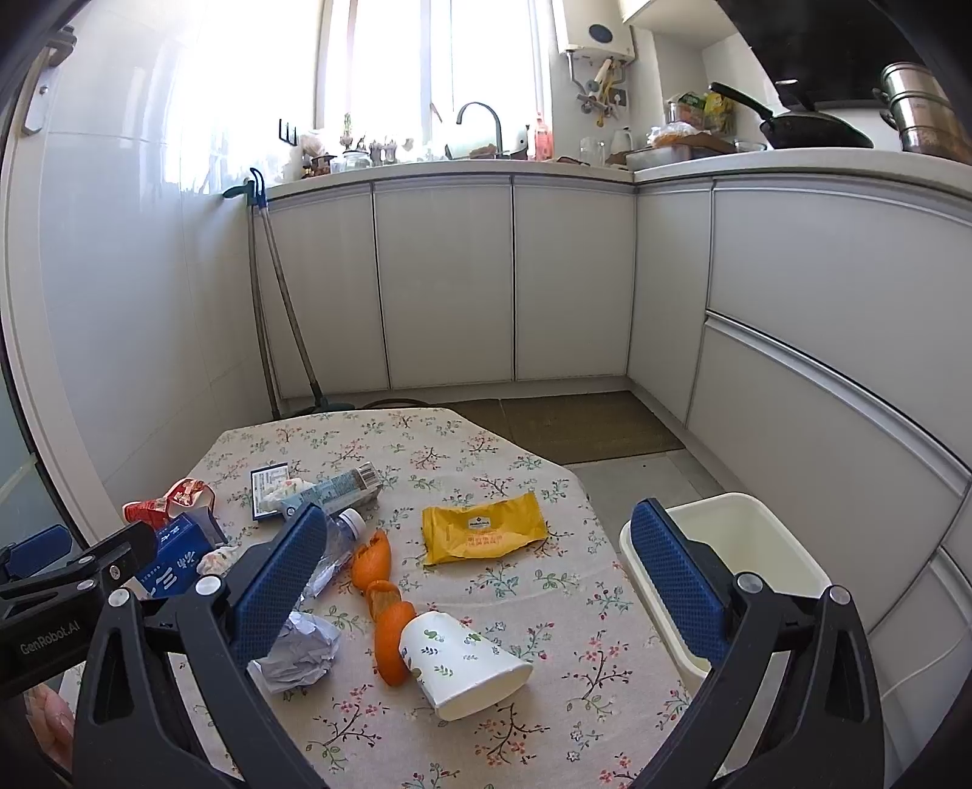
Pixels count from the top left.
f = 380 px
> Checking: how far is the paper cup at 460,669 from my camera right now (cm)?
Around 20.5 centimeters.
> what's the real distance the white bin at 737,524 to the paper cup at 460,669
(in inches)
I'd say 16.4 inches.
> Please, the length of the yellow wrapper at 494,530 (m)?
Probably 0.130 meters.
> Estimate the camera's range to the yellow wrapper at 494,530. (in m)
Roughly 0.391 meters.
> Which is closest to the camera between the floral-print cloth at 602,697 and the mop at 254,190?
The floral-print cloth is closer to the camera.
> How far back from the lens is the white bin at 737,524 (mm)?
Estimated at 403 millimeters.
